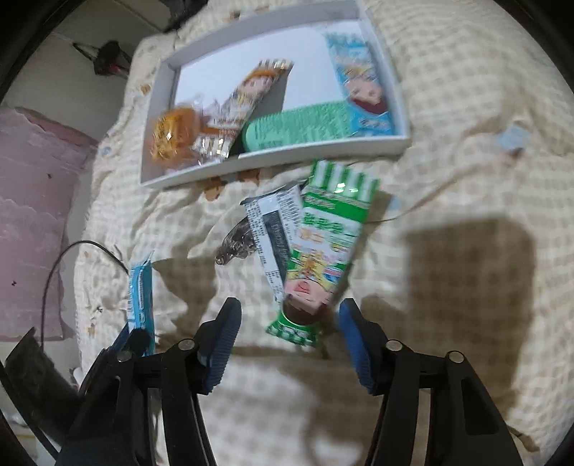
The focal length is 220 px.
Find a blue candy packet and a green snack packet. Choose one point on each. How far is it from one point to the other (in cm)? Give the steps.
Blue candy packet: pixel (361, 88), depth: about 13.5 cm
Green snack packet: pixel (337, 194), depth: about 12.8 cm
Gap across the image: about 9.8 cm
Depth gap = 13.5 - 12.8 = 0.7 cm
Straight-line distance = sqrt(gap across the image^2 + depth gap^2) = sqrt(9.8^2 + 0.7^2) = 9.8 cm
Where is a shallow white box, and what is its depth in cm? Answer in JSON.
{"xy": [214, 63], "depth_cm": 19.5}
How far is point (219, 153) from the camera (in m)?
0.148
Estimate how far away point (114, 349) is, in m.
0.138
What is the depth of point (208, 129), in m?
0.158
